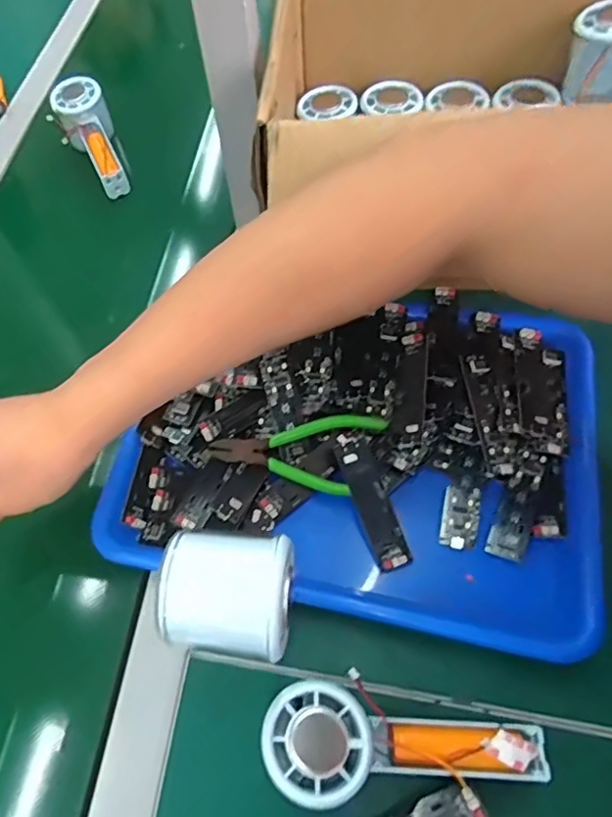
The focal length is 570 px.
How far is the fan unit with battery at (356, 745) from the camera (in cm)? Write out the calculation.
Endpoints: (263, 764), (541, 728)
Real size: about 15.4 cm
Apparent size = sqrt((541 - 263)^2 + (764 - 728)^2) = 280 px
Distance = focal length * real size / apparent size = 570 * 15.4 / 280 = 31.4 cm
